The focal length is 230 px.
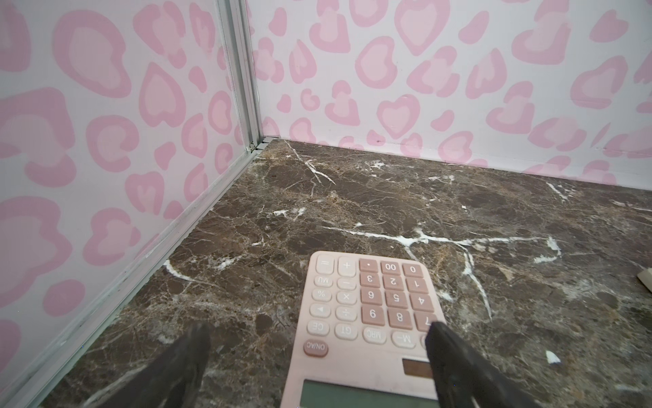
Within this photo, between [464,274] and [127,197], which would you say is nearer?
[464,274]

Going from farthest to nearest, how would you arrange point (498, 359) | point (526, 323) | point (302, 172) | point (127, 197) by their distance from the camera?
point (302, 172) → point (127, 197) → point (526, 323) → point (498, 359)

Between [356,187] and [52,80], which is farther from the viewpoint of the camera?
[356,187]

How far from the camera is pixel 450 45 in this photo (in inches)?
13.58

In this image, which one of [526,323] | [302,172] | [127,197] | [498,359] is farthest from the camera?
[302,172]

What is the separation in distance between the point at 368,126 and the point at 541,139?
0.929 ft

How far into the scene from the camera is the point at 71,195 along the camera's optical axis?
23.2cm

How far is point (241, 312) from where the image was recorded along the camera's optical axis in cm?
20.9

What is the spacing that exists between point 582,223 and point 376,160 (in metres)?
0.28

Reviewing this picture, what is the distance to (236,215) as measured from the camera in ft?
1.00

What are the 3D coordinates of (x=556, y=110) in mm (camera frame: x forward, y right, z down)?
(353, 371, -135)

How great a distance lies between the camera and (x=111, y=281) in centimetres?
28.2

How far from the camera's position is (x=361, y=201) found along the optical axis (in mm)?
325

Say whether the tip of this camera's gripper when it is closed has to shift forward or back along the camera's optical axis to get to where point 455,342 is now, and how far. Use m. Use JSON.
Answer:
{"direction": "back", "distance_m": 0.017}

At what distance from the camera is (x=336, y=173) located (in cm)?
37.9

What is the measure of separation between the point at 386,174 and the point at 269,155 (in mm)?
210

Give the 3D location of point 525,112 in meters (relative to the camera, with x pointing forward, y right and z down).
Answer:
(0.365, 0.334, -0.137)

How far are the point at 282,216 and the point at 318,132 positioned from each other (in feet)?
0.79

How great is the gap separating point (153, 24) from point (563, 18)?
1.725 ft

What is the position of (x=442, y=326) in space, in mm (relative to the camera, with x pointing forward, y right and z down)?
(85, 47, 43)

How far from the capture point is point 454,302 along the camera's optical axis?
21.7cm

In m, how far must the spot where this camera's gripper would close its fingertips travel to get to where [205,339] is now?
0.04

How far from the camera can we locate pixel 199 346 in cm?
8.6

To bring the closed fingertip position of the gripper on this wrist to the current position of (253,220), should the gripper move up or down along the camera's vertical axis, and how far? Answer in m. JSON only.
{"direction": "up", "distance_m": 0.031}

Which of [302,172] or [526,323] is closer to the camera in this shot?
[526,323]

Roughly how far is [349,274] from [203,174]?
1.041ft

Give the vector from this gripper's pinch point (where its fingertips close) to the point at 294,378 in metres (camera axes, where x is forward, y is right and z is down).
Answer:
(0.052, -0.014, 0.054)
